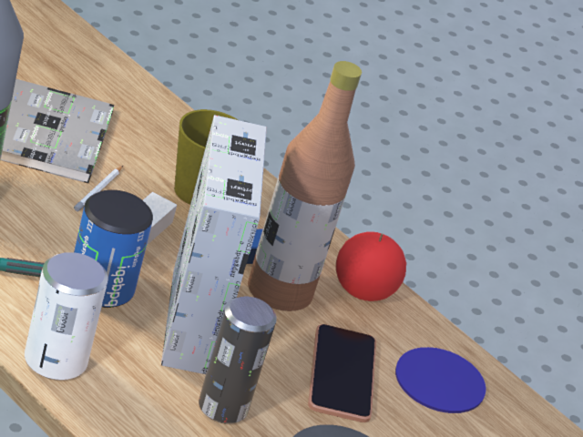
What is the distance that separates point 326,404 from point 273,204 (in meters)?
0.229

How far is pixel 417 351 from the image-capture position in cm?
219.3

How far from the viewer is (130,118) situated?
242.7cm

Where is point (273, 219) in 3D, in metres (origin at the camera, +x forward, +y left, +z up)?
(2.149, 0.019, -0.001)

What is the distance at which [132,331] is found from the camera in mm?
2110

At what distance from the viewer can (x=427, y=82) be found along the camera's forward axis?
4.266 m

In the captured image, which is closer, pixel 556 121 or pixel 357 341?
pixel 357 341

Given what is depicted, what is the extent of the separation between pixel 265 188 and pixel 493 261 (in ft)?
4.857

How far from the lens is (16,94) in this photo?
2.385 metres

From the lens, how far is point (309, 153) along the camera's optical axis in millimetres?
2090

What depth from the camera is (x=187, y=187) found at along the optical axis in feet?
7.549

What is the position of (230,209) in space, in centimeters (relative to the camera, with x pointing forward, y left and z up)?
(195.8, 6.0, 0.9)

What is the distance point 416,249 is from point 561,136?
616 mm

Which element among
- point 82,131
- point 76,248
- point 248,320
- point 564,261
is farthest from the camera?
point 564,261

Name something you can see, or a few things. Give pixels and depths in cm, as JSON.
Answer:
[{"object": "box", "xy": [214, 241], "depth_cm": 197.9}, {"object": "can", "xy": [237, 360], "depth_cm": 197.3}]

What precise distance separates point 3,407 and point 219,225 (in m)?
1.283

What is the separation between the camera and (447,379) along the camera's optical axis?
2167 mm

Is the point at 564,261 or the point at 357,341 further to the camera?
the point at 564,261
